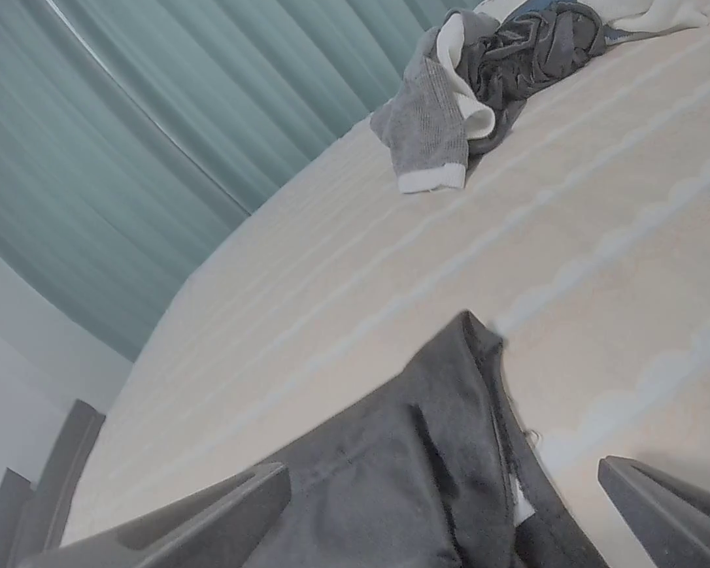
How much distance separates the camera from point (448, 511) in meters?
0.114

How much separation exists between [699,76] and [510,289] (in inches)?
10.59

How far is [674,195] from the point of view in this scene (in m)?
0.134

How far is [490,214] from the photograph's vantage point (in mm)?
246

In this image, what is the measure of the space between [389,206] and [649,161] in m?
0.279

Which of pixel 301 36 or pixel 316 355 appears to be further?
pixel 301 36

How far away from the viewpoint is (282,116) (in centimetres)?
150.7

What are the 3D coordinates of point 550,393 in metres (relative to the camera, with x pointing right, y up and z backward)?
(0.084, -0.049, -0.127)

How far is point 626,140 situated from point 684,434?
0.216 m

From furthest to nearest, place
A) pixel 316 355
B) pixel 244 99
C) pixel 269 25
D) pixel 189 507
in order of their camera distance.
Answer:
pixel 244 99
pixel 269 25
pixel 316 355
pixel 189 507

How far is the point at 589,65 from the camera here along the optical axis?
0.311 m

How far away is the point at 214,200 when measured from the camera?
1.741 m

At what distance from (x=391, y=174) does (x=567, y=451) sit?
43.1 cm

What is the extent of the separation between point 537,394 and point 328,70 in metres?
1.612

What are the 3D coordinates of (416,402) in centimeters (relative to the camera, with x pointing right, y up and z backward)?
(3.0, -6.1, -16.5)

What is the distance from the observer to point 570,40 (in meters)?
0.295

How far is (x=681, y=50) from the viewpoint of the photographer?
0.668ft

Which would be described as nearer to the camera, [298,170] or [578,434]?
[578,434]

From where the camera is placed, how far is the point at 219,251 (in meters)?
1.374

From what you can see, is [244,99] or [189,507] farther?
[244,99]

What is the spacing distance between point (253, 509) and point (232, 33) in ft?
5.723

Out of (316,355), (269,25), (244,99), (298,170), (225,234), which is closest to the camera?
(316,355)

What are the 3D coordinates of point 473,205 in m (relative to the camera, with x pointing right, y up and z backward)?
(0.099, 0.068, -0.273)
